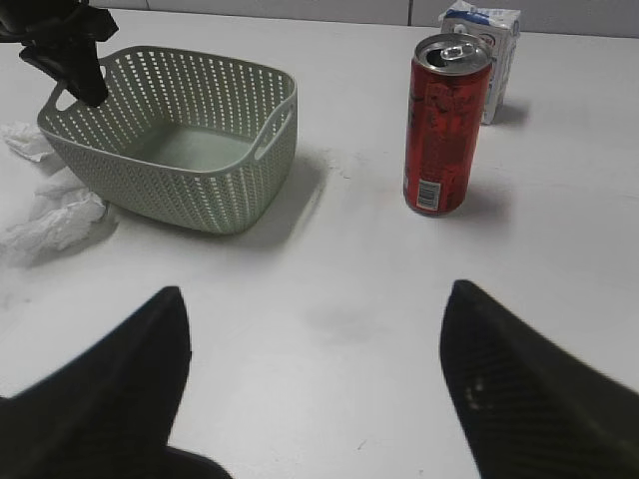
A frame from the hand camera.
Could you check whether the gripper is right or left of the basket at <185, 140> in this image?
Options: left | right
right
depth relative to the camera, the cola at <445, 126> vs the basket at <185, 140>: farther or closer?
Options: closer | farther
closer
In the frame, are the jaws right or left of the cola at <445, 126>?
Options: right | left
left
